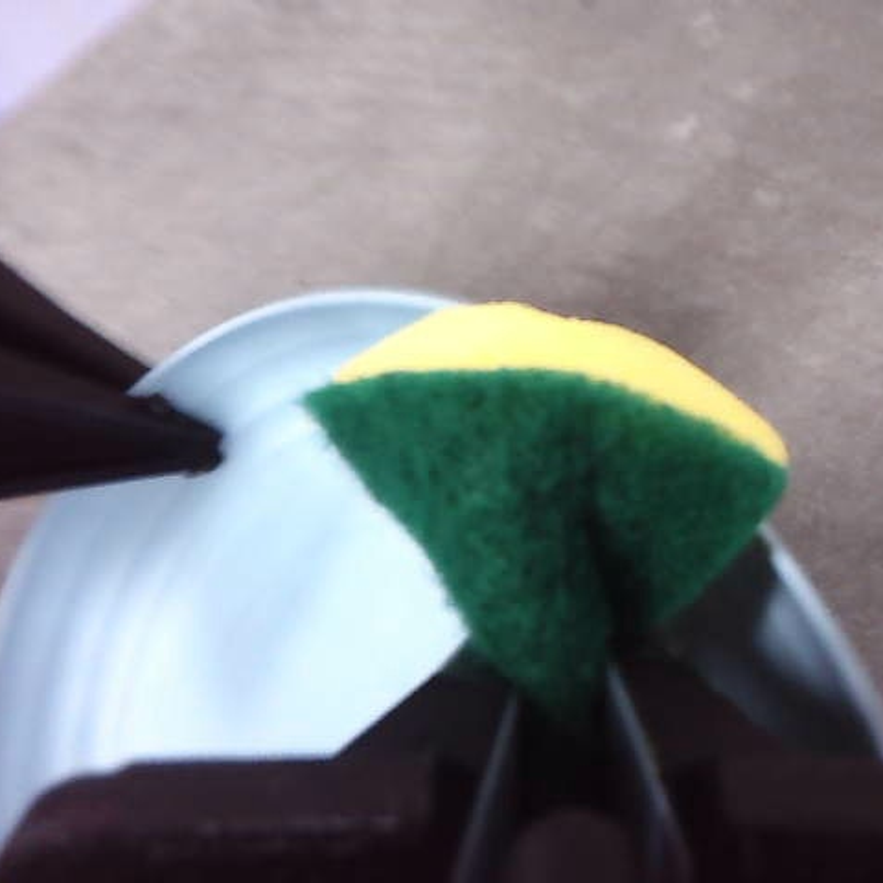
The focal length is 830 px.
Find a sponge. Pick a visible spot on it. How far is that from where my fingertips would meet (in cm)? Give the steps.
Where the fingertips would meet: pixel (560, 599), depth ≈ 13.4 cm
Sponge: pixel (576, 477), depth ≈ 9.7 cm
Forward = object depth − fingertip depth = 9.7 − 13.4 = -3.7 cm
Right of the fingertips ≈ 0.2 cm
Down from the fingertips ≈ -2.1 cm
Straight-line distance = √(forward² + right² + down²) = √((-3.7)² + 0.2² + (-2.1)²) = 4.3 cm
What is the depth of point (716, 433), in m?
0.10
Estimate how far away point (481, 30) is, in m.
0.51
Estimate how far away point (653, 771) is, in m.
0.07
